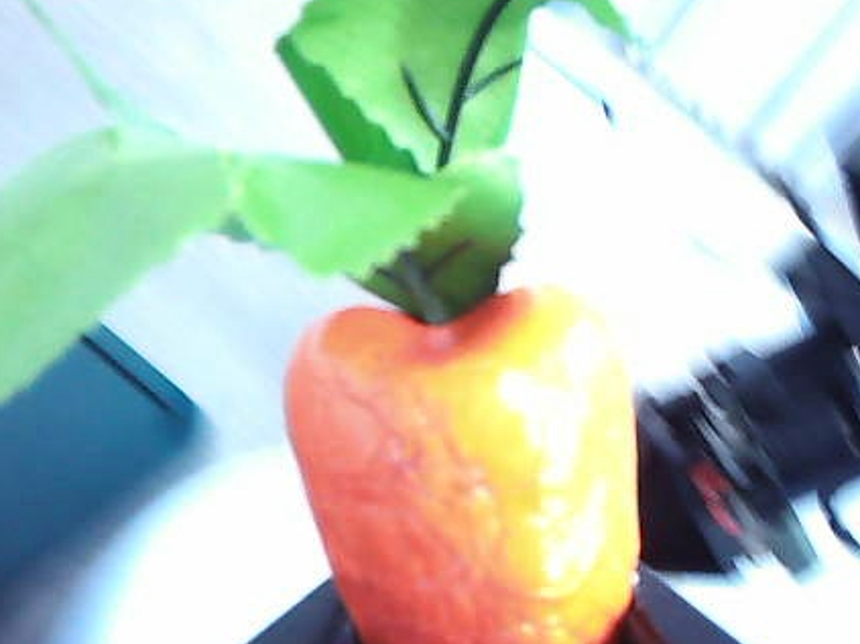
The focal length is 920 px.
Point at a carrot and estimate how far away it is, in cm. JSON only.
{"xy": [476, 537], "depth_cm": 9.2}
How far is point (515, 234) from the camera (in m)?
0.087
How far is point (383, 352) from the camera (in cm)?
9.0
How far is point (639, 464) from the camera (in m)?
0.326
